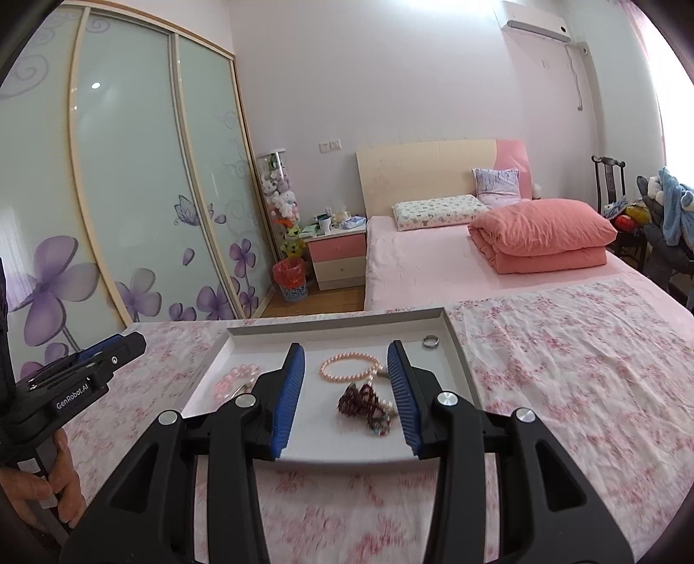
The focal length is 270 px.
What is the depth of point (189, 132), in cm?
122.6
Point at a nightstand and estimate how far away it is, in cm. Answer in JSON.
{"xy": [338, 253], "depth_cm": 201.3}
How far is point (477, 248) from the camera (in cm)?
130.3
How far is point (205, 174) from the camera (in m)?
1.447
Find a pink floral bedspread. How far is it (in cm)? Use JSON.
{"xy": [564, 368], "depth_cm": 22.3}
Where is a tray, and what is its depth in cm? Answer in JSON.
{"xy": [324, 437], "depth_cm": 23.3}
